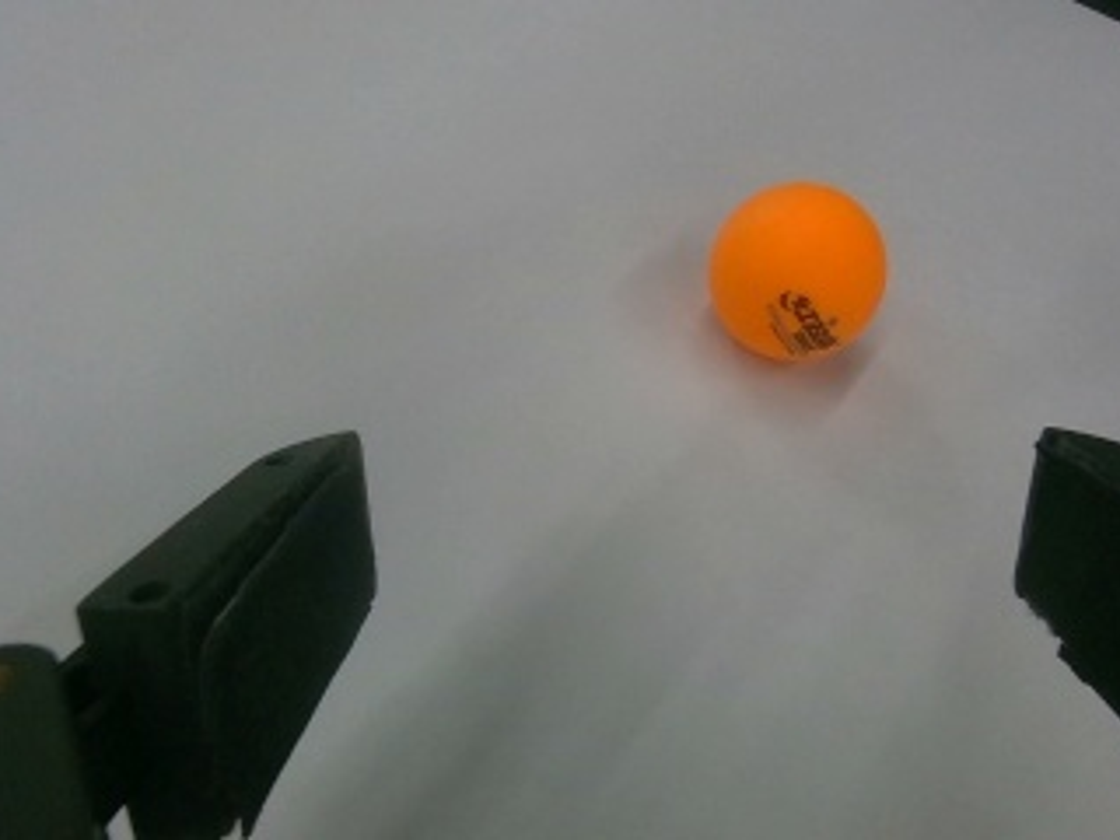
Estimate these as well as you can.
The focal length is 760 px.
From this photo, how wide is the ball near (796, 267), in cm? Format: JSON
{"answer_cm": 3.8}
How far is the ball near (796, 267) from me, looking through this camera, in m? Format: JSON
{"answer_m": 0.158}
